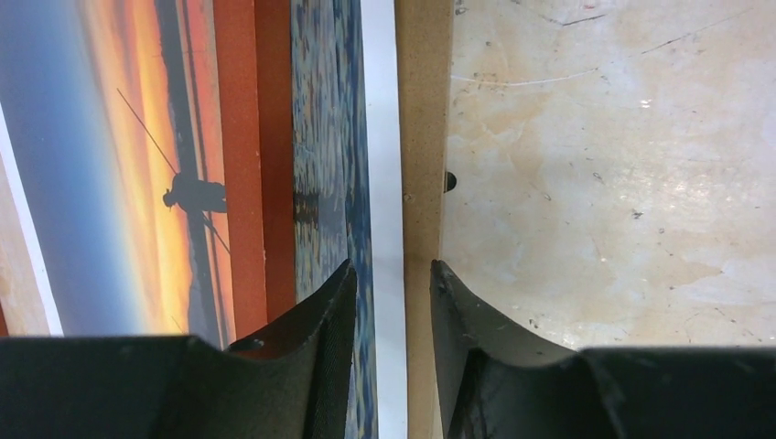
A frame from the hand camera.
Operator: How far must the fingertips go to be at the brown backing board located at (424, 150)?
Robot: Looks like 47 mm.
